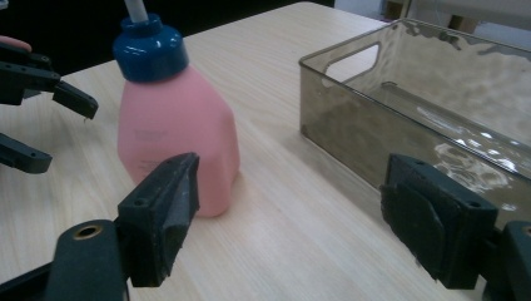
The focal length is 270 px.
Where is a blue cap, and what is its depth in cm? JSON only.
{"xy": [148, 47], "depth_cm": 13.6}
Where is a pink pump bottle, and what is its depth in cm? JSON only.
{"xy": [175, 113], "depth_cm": 15.2}
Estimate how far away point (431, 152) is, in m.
0.16
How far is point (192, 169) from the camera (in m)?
0.09
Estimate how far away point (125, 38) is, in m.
0.14
